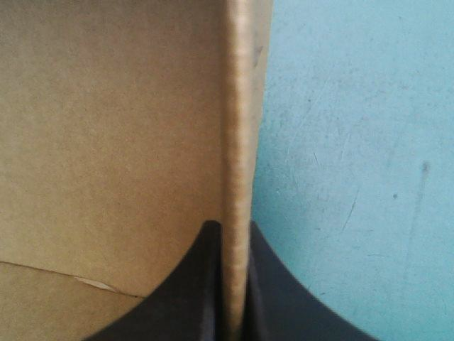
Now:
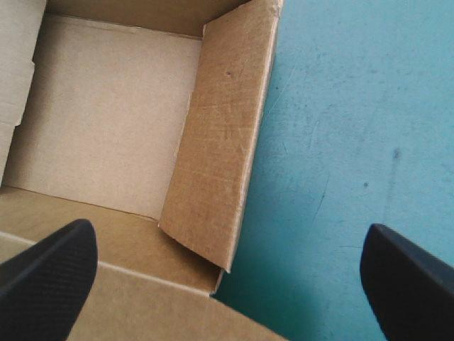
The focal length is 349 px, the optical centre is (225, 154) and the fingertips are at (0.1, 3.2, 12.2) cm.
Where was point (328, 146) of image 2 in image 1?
[359, 158]
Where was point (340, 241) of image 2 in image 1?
[368, 250]
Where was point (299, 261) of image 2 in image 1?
[328, 268]
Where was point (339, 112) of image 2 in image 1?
[370, 125]
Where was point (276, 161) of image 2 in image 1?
[307, 171]
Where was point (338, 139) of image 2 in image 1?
[369, 151]
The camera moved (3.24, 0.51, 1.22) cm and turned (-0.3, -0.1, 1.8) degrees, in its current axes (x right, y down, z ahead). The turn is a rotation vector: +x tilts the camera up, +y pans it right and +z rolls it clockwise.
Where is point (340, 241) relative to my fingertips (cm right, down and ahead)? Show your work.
Match in image 1: (368, 250)
Lens distortion: small
Corrected for the turn = (368, 250) rotated by (0.3, 0.1, -1.8) degrees = (371, 244)
Parallax in x = 371 - 340 = 31 px
Pixels from centre = 371 - 225 = 146 px
Depth = (focal length * move right - pixels from centre * move ahead) / parallax = (349 * 3.24 - 146 * 1.22) / 31 = (1130.76 - 178.12) / 31 = 952.64 / 31 = 30.7 cm
Right of the camera = (x - centre x) * depth / focal length = (340 - 225) * 30.7 / 349 = 10.1 cm
Down from the camera = (y - centre y) * depth / focal length = (241 - 154) * 30.7 / 349 = 7.7 cm
Offset = (right, down, depth) - fingertips = (10.1, 7.7, 30.7) - (0.1, 3.2, 12.2) = (10.0, 4.5, 18.5) cm
Between the fingers? no
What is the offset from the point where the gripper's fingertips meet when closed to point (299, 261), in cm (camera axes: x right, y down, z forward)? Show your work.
Match in image 1: (328, 268)
Lens distortion: small
Corrected for the turn = (328, 268) rotated by (0.3, 0.1, -1.8) degrees = (332, 263)
Parallax in x = 332 - 299 = 33 px
Pixels from centre = 332 - 225 = 107 px
Depth = (focal length * move right - pixels from centre * move ahead) / parallax = (349 * 3.24 - 107 * 1.22) / 33 = (1130.76 - 130.54) / 33 = 1000.22 / 33 = 30.3 cm
Right of the camera = (x - centre x) * depth / focal length = (299 - 225) * 30.3 / 349 = 6.4 cm
Down from the camera = (y - centre y) * depth / focal length = (261 - 154) * 30.3 / 349 = 9.3 cm
Offset = (right, down, depth) - fingertips = (6.4, 9.3, 30.3) - (0.1, 3.2, 12.2) = (6.3, 6.1, 18.1) cm
Between the fingers? no
